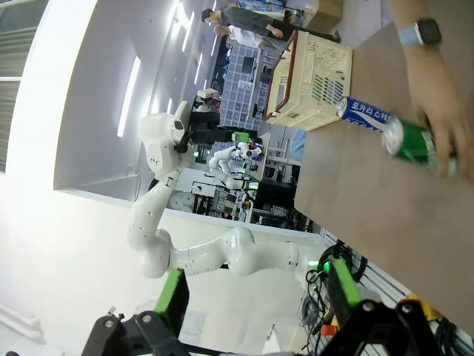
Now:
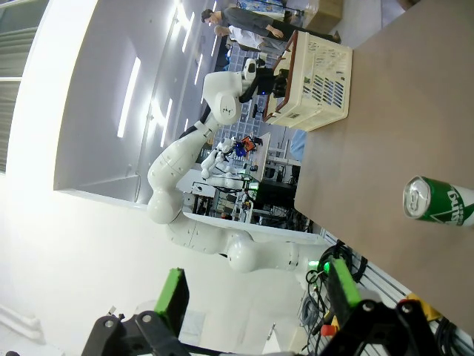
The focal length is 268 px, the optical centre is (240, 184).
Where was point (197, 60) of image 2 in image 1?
[197, 59]
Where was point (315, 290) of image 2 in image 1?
[315, 290]
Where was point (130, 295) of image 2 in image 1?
[130, 295]
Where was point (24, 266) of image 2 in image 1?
[23, 266]
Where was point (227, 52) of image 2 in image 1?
[226, 51]
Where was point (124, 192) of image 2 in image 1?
[124, 192]
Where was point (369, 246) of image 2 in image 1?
[369, 247]
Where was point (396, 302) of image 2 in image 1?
[396, 302]
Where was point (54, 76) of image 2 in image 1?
[54, 75]
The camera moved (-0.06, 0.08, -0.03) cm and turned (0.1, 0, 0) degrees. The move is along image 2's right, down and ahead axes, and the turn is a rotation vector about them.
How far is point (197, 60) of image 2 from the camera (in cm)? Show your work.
Same point in image 1: (197, 59)
Lens distortion: too large to triangulate
Estimated depth ≈ 538.2 cm
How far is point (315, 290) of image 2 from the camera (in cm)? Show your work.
Same point in image 1: (315, 290)
Lens distortion: too large to triangulate
Estimated depth ≈ 88.0 cm
